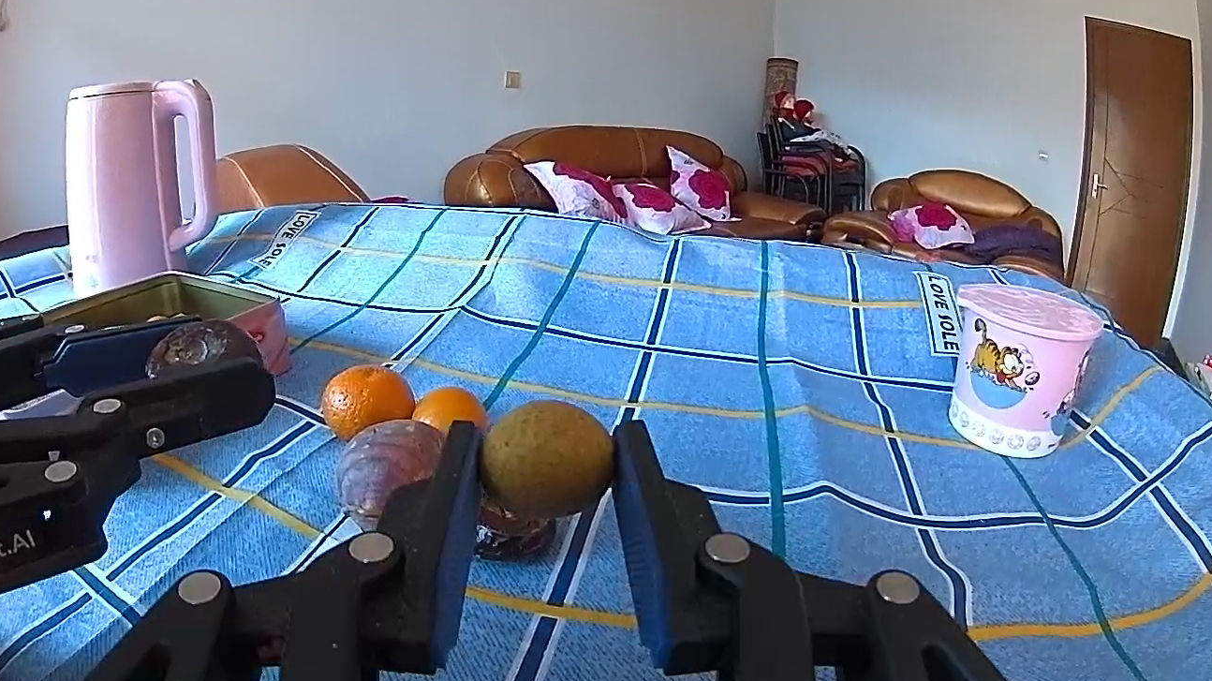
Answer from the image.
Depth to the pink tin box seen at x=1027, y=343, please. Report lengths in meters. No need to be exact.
0.23 m
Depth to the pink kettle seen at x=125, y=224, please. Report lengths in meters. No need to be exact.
0.46 m
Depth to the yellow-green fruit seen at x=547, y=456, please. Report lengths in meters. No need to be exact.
0.11 m
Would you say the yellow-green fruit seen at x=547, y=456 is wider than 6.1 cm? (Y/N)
N
